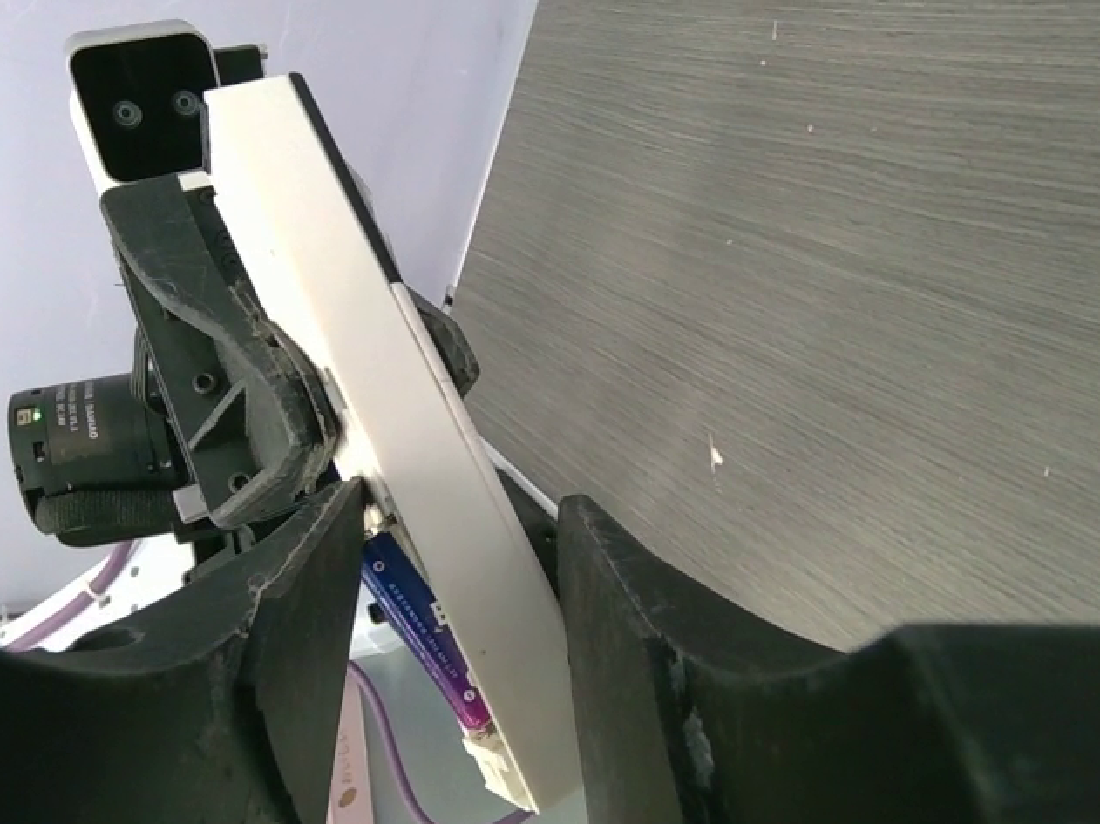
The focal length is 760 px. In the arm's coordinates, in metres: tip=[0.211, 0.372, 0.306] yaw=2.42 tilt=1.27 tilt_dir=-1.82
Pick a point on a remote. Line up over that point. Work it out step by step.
Remote: pixel (403, 418)
Spot straight below the gripper: (1048, 514)
Offset right in the picture ≈ 0.005 m, ignoring height (the point only appears left of the landing spot because of the viewpoint)
Offset up in the picture ≈ 0.016 m
Picture right, in the arm's axes = (cos(yaw), sin(yaw)) = (cos(2.42), sin(2.42)) = (-0.751, 0.661)
Picture up, in the arm's axes = (-sin(yaw), cos(yaw)) = (-0.661, -0.751)
Move = offset right × picture right + offset up × picture up = 0.005 × (-0.751, 0.661) + 0.016 × (-0.661, -0.751) = (-0.014, -0.009) m
Goal = tip + move = (0.211, 0.372) + (-0.014, -0.009) = (0.197, 0.363) m
Distance to move = √((-0.014)² + (-0.009)²) = 0.017 m
Lined up before moving (within 0.02 m)? 0.017 < 0.02, so yes
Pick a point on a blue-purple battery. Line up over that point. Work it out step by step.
Blue-purple battery: pixel (419, 629)
Spot straight below the gripper: (1048, 514)
Offset right in the picture ≈ -0.001 m
Offset up in the picture ≈ -0.023 m
Picture right, in the arm's axes = (cos(yaw), sin(yaw)) = (cos(2.42), sin(2.42)) = (-0.751, 0.661)
Picture up, in the arm's axes = (-sin(yaw), cos(yaw)) = (-0.661, -0.751)
Move = offset right × picture right + offset up × picture up = -0.001 × (-0.751, 0.661) + (-0.023) × (-0.661, -0.751) = (0.016, 0.017) m
Goal = tip + move = (0.211, 0.372) + (0.016, 0.017) = (0.227, 0.389) m
Distance to move = √(0.016² + 0.017²) = 0.023 m
Lined up before moving (within 0.02 m)? 0.023 ≥ 0.02, so no
